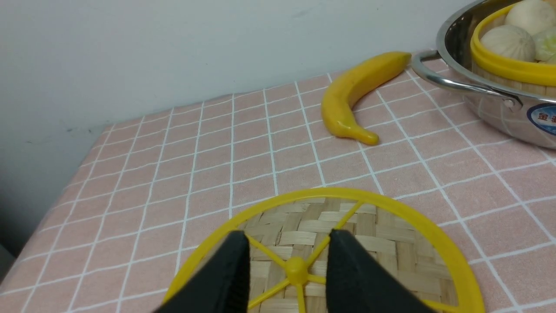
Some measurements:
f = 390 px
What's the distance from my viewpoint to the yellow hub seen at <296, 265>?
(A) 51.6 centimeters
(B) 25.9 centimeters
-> B
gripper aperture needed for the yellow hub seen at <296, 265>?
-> 1.5 centimeters.
